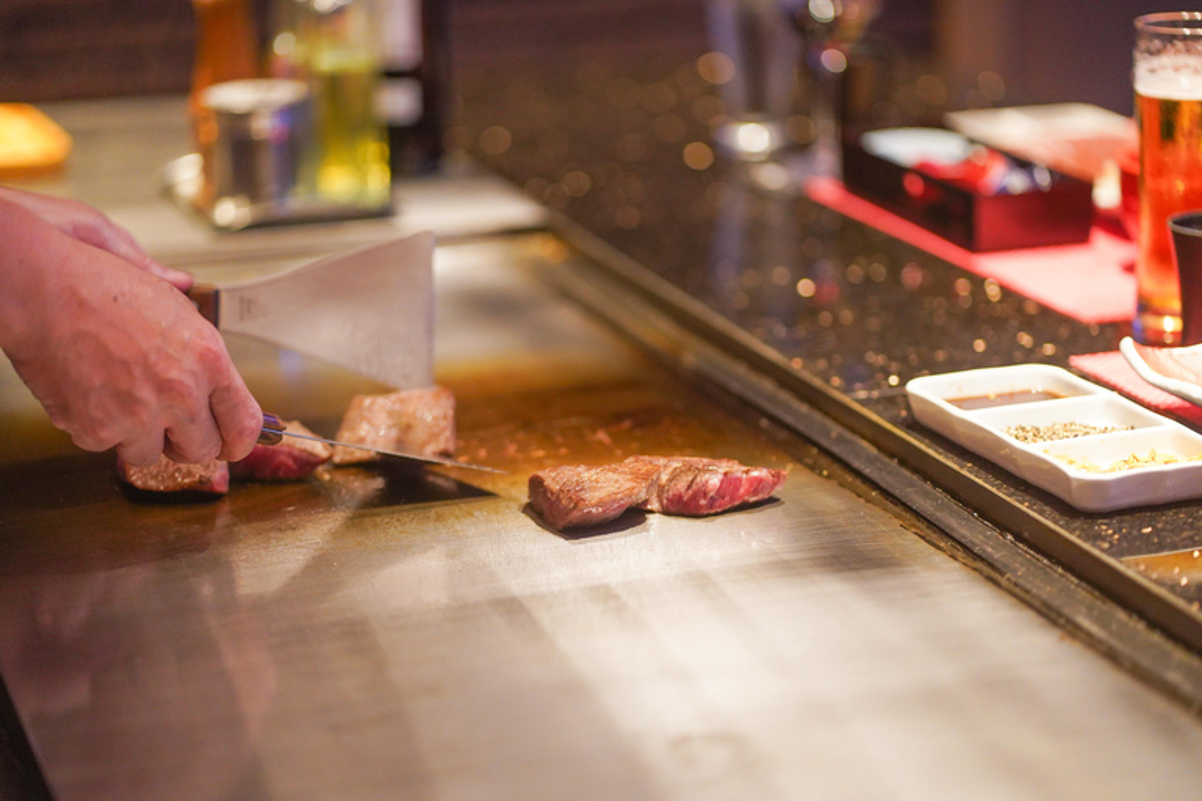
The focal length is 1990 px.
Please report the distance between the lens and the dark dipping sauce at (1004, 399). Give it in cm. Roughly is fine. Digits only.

100

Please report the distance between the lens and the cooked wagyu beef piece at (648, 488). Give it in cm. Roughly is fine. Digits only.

94

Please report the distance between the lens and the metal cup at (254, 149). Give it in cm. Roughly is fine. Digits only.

140

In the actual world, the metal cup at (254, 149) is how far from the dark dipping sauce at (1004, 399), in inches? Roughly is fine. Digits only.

24

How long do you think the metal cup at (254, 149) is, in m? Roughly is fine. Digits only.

0.11

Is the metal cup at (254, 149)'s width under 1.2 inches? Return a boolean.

false

